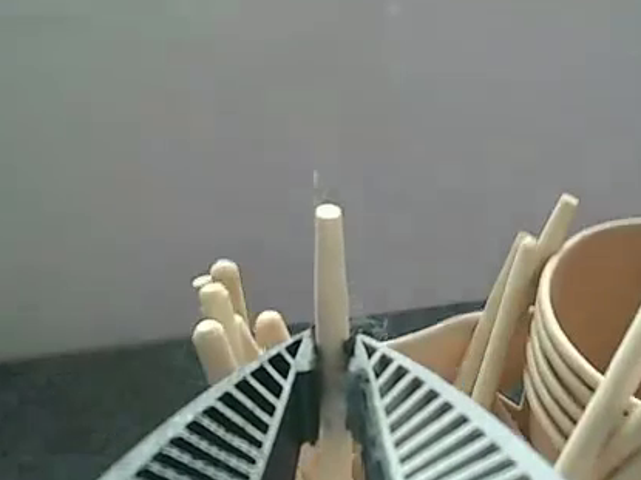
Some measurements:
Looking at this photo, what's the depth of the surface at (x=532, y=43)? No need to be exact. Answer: Depth: 14 in.
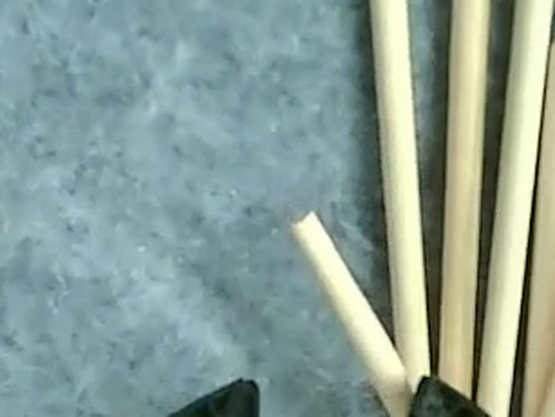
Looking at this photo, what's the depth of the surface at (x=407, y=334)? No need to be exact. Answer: Depth: 6 in.
